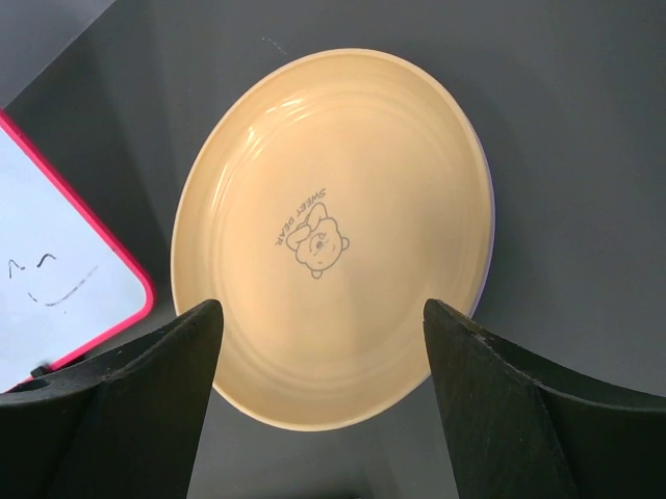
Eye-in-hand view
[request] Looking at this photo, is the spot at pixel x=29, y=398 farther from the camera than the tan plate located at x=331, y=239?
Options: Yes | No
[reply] No
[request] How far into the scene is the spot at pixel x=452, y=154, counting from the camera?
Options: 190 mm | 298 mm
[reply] 190 mm
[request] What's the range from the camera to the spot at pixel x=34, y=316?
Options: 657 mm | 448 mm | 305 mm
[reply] 305 mm
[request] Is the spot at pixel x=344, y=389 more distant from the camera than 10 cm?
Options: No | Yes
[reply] Yes
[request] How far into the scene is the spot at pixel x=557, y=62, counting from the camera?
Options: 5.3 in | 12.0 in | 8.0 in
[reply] 8.0 in
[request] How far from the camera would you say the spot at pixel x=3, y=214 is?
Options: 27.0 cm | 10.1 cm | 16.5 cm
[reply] 27.0 cm
